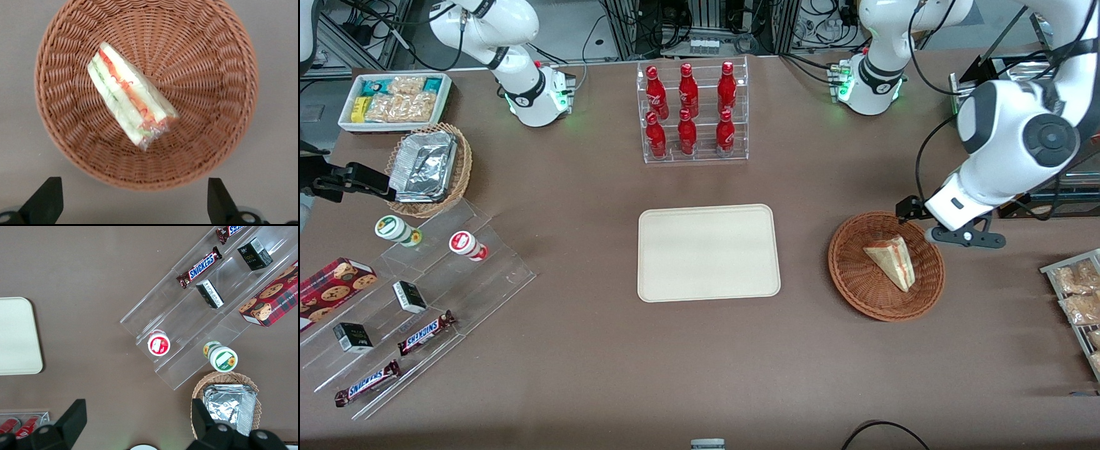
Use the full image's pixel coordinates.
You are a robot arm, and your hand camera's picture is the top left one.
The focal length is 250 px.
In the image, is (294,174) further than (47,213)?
Yes

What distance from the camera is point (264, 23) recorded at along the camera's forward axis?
1.151ft

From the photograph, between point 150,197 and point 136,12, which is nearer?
point 136,12

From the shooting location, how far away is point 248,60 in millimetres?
305

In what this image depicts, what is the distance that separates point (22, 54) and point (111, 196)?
10.53 inches

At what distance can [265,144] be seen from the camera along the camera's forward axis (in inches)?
15.60

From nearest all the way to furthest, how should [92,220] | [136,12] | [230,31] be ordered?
[230,31], [136,12], [92,220]

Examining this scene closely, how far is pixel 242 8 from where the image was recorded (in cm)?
34.6

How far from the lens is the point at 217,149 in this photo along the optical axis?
35.0 cm

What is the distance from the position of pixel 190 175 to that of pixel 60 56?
242mm

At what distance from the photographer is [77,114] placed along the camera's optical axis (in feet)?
1.236

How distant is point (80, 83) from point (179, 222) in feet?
0.950

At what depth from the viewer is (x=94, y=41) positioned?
1.152 ft

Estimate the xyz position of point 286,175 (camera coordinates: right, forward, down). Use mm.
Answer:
(230, 409, 106)

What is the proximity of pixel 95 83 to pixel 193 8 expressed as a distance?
160 millimetres

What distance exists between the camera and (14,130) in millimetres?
401

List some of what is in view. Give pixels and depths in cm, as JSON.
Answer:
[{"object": "basket", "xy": [217, 73], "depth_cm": 35.7}]

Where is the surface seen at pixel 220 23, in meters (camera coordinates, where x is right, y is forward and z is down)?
(0.091, 0.307, -0.113)
